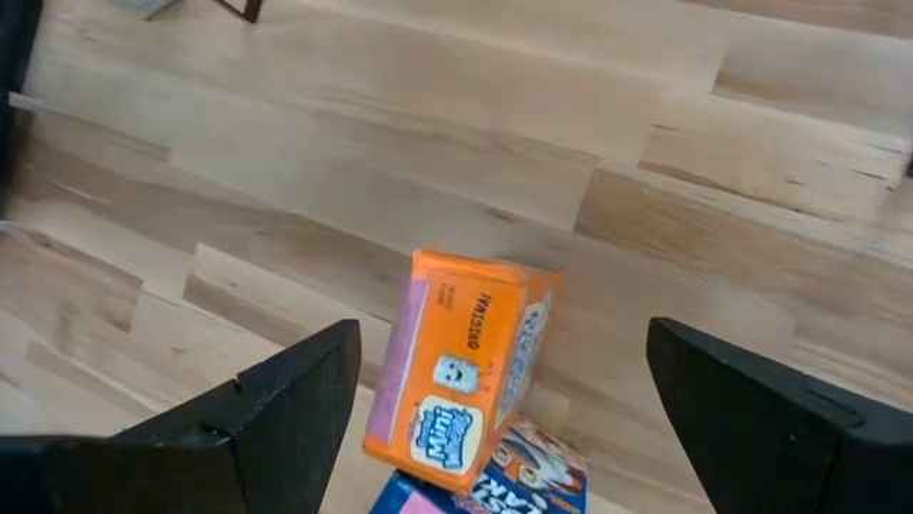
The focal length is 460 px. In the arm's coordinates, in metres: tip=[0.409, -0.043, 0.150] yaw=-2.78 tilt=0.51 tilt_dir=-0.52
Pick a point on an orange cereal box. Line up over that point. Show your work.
Orange cereal box: at (460, 367)
Going straight down, the gripper lands at: (580, 299)
Error right in the picture ≈ -0.024 m
Error up in the picture ≈ -0.015 m
Picture right, in the arm's axes = (cos(yaw), sin(yaw)) = (cos(-2.78), sin(-2.78)) = (-0.935, -0.354)
Picture up, in the arm's axes = (-sin(yaw), cos(yaw)) = (0.354, -0.935)
Move = error right · picture right + error up · picture up = -0.024 · (-0.935, -0.354) + (-0.015) · (0.354, -0.935) = (0.017, 0.023) m
New position = tip + move = (0.409, -0.043) + (0.017, 0.023) = (0.426, -0.020) m
Length of the move = √(0.017² + 0.023²) = 0.029 m
Lined up already (within 0.02 m)? 0.029 ≥ 0.02, so no
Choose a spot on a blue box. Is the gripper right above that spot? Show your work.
Blue box: at (491, 491)
Going straight down, the gripper lands at: (580, 299)
Error right in the picture ≈ -0.023 m
Error up in the picture ≈ -0.068 m
Picture right, in the arm's axes = (cos(yaw), sin(yaw)) = (cos(-2.78), sin(-2.78)) = (-0.935, -0.354)
Picture up, in the arm's axes = (-sin(yaw), cos(yaw)) = (0.354, -0.935)
Move = error right · picture right + error up · picture up = -0.023 · (-0.935, -0.354) + (-0.068) · (0.354, -0.935) = (-0.003, 0.072) m
New position = tip + move = (0.409, -0.043) + (-0.003, 0.072) = (0.406, 0.029) m
Length of the move = √((-0.003)² + 0.072²) = 0.072 m
Lined up (within 0.02 m)? 0.072 ≥ 0.02, so no
